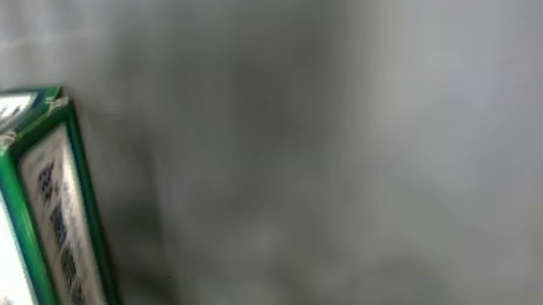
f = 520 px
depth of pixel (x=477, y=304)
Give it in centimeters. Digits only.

15.0

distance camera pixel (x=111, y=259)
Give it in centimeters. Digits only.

14.4

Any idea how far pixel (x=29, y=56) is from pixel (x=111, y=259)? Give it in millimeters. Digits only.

59

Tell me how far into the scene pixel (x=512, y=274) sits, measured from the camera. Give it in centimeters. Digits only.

14.7

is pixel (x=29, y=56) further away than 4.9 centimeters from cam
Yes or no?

Yes.

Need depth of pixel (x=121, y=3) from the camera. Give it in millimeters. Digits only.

120

